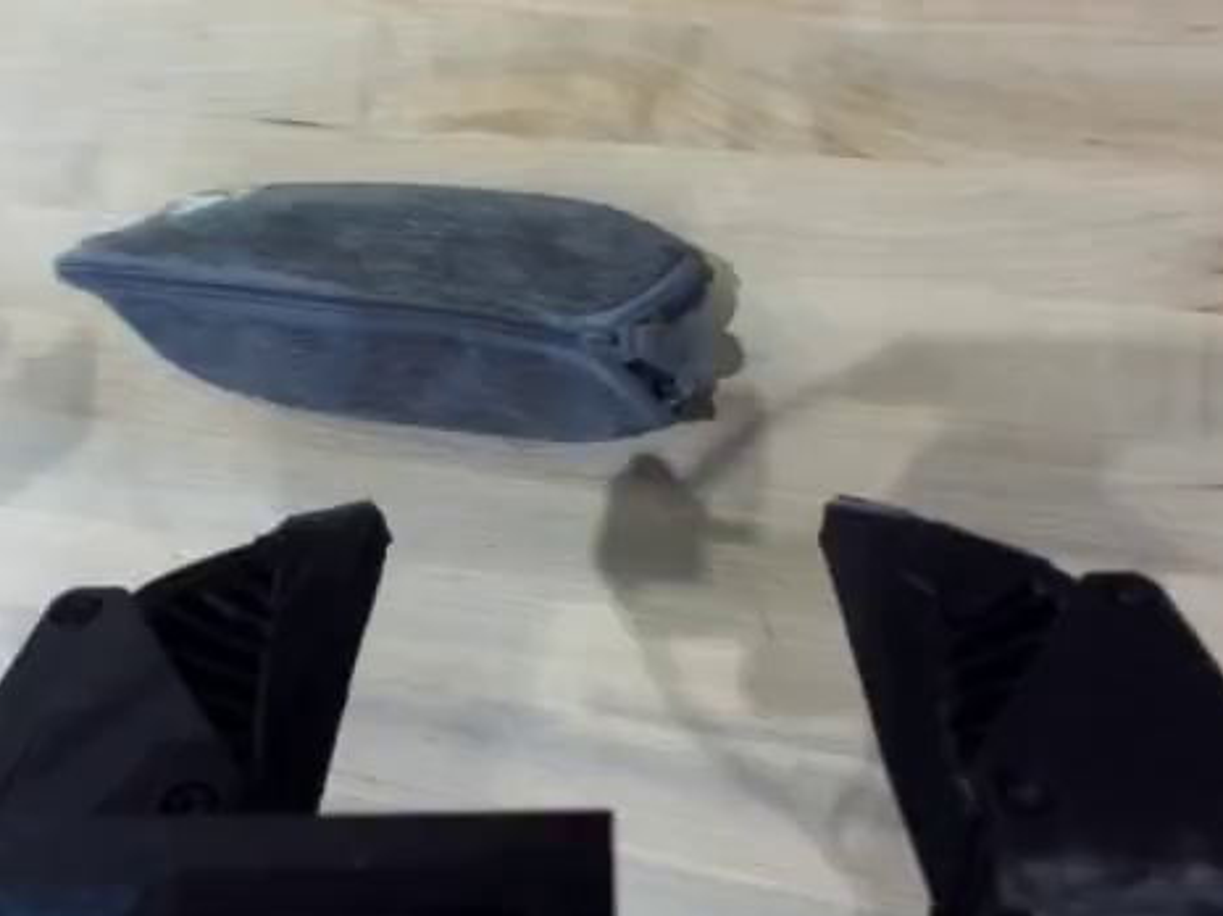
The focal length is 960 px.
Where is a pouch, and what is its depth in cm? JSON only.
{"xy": [414, 304], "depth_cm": 31.2}
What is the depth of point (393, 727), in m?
0.407
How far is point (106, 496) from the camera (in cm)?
43.2
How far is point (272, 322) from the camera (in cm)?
32.1
